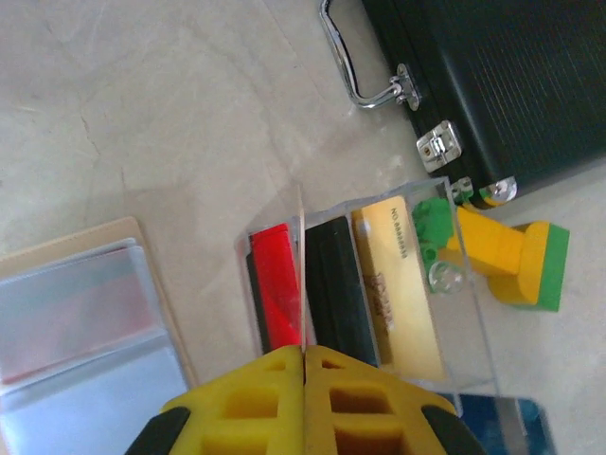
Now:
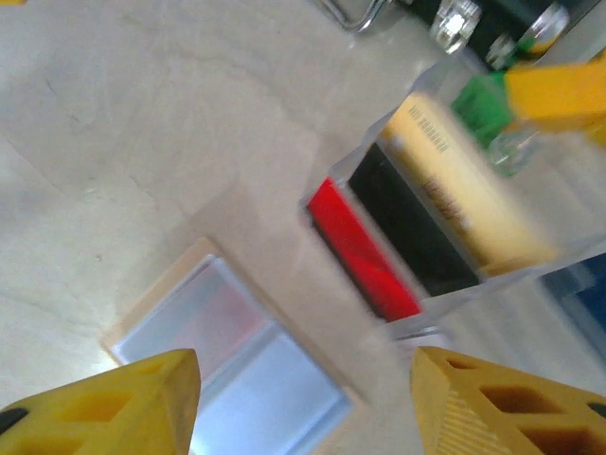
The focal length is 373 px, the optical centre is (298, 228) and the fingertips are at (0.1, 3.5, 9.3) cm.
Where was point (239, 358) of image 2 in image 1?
[111, 356]
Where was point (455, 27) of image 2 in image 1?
[439, 149]
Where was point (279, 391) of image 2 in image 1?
[131, 405]
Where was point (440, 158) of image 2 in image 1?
[395, 262]
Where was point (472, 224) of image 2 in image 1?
[394, 327]
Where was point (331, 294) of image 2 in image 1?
[234, 326]
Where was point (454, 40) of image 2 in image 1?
[434, 158]
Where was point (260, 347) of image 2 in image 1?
[141, 352]
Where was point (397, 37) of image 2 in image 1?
[389, 128]
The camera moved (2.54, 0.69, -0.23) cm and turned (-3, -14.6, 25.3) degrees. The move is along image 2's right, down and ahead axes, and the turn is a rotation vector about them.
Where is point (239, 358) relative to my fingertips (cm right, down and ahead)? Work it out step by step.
In image 1: (111, 356)
Lens distortion: small
Corrected for the turn = (111, 356) rotated by (3, 14.6, -25.3) degrees = (278, 369)
Parallax in x = 278 − 239 = 39 px
Pixels from centre = 278 − 298 = -20 px
Depth = (focal length × move right − pixels from centre × move ahead) ÷ parallax = (373 × 2.54 − (-20) × (-0.23)) ÷ 39 = (947.42 − 4.6) ÷ 39 = 942.82 ÷ 39 = 24.2 cm
Right of the camera = (x − centre x) × depth ÷ focal length = (239 − 298) × 24.2 ÷ 373 = -3.8 cm
Down from the camera = (y − centre y) × depth ÷ focal length = (358 − 228) × 24.2 ÷ 373 = 8.4 cm
Offset = (right, down, depth) − fingertips = (-3.8, 8.4, 24.2) − (0.1, 3.5, 9.3) = (-3.9, 4.9, 14.9) cm
Between the fingers? no
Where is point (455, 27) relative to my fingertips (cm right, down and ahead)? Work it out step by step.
In image 1: (439, 149)
Lens distortion: small
Corrected for the turn = (439, 149) rotated by (3, 14.6, -25.3) degrees = (500, 34)
Parallax in x = 500 − 455 = 45 px
Pixels from centre = 500 − 298 = 202 px
Depth = (focal length × move right − pixels from centre × move ahead) ÷ parallax = (373 × 2.54 − 202 × (-0.23)) ÷ 45 = (947.42 − (-46.46)) ÷ 45 = 993.88 ÷ 45 = 22.1 cm
Right of the camera ≈ 9.4 cm
Down from the camera ≈ -12.1 cm
Offset = (right, down, depth) − fingertips = (9.4, -12.1, 22.1) − (0.1, 3.5, 9.3) = (9.3, -15.6, 12.8) cm
Between the fingers? no
